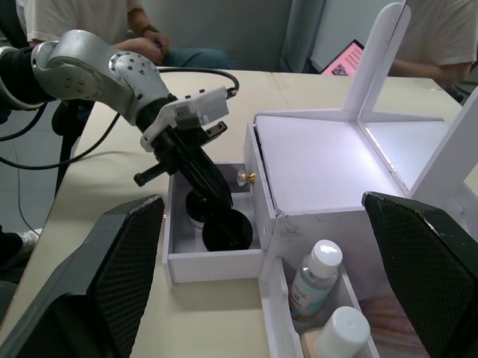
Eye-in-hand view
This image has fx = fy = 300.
If the bottle at [317, 274] were shoved straight toward the round compact, which way would it slide in the camera's view, left or right?
=> Left
If this photo were printed as a transparency, would the white cap at [326, 256] appear on the right or left when viewed face-up?
=> Right
If a scanner swept across the photo starting from its right edge, which would it reach first, the round compact or the white cap at [326, 256]?
=> The white cap
